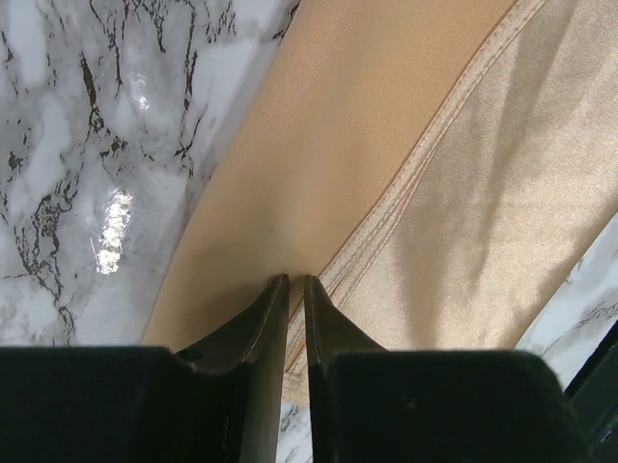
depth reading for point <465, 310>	0.18 m
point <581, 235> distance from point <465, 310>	0.07 m
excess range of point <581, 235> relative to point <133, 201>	0.06 m
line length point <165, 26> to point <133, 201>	0.05 m
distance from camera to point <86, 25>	0.10 m
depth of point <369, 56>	0.12 m
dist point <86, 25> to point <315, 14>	0.06 m
